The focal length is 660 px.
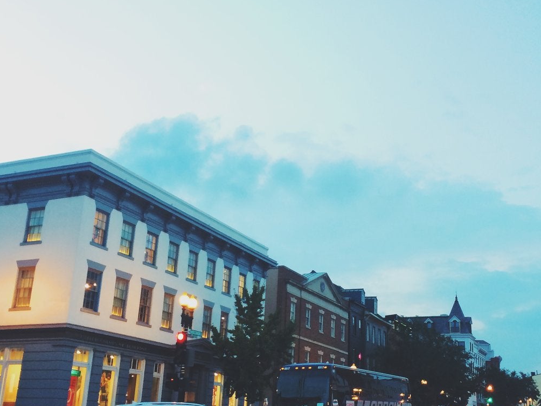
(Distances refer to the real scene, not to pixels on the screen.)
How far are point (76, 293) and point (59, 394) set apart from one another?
4.37m

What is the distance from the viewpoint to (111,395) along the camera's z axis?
31.3 metres

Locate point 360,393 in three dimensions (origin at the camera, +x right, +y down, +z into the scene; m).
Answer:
(4.39, 9.33, 31.76)

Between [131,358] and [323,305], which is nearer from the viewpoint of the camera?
[131,358]

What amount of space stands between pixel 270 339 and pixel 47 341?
1212cm

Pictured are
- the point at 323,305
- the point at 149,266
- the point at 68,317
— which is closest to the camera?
the point at 68,317

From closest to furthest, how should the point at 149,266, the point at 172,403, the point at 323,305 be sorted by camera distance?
1. the point at 172,403
2. the point at 149,266
3. the point at 323,305

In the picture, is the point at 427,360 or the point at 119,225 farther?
the point at 427,360

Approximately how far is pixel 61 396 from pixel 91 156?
1083 cm

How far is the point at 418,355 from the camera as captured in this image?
6060 cm

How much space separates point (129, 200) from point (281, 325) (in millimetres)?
16391

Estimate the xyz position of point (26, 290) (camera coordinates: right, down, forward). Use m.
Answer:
(-11.16, 4.01, 30.50)

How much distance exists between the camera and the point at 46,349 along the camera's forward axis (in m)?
28.9

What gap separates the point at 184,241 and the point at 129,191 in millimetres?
5736

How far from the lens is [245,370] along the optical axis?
35.3 meters

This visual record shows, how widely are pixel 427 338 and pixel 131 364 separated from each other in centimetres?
3760

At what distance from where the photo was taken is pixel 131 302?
33.0 metres

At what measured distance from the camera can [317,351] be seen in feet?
167

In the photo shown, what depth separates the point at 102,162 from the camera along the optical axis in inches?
1259

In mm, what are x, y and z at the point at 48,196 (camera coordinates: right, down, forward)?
(-10490, -294, 31478)

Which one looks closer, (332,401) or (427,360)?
(332,401)

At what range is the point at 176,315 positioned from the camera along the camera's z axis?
118 feet

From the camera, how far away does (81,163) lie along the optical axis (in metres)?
30.6
